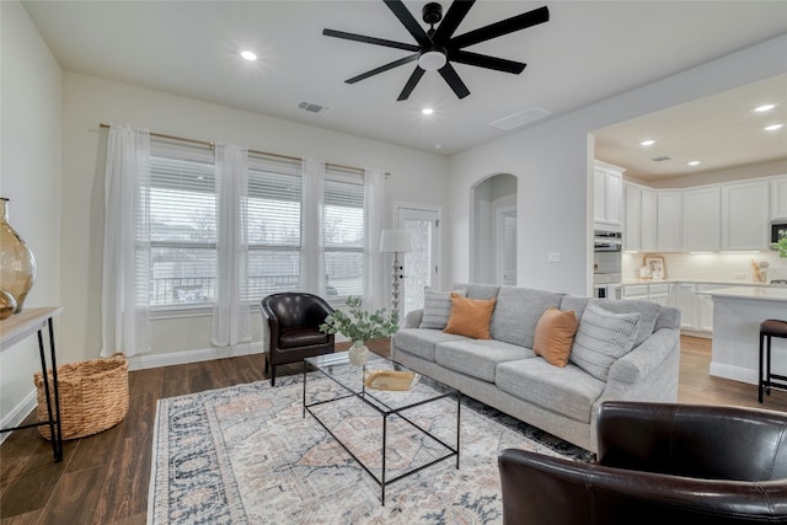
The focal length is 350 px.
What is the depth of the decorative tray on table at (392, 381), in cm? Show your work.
Edge pixels: (365, 379), (419, 379)
Real span ~ 35.2 cm
Apparent span = 419 - 365 = 54 px
Depth = focal length * real span / apparent span = 350 * 35.2 / 54 = 228.1 cm
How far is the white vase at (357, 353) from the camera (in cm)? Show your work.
Edge pixels: (358, 340), (358, 366)
Real span ~ 18.2 cm
Apparent span = 366 - 340 = 26 px
Depth = focal length * real span / apparent span = 350 * 18.2 / 26 = 245.0 cm
